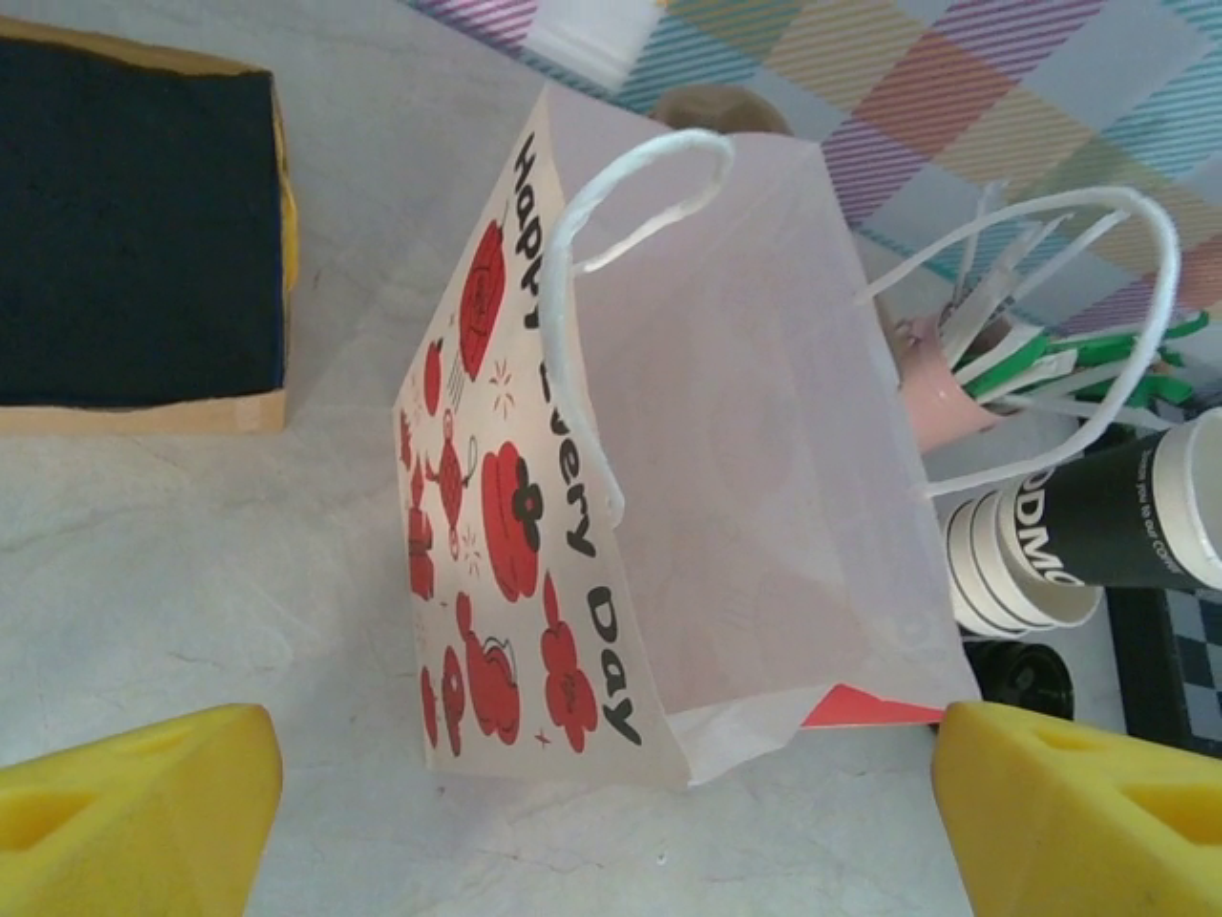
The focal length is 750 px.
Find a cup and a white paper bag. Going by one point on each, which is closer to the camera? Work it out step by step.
Cup: at (1127, 514), depth ≈ 35.0 cm
White paper bag: at (728, 316), depth ≈ 31.5 cm
Compare the depths: 31.5 < 35.0
Closer: white paper bag
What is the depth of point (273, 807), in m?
0.092
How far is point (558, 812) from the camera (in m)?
0.418
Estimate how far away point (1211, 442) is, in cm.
33.5
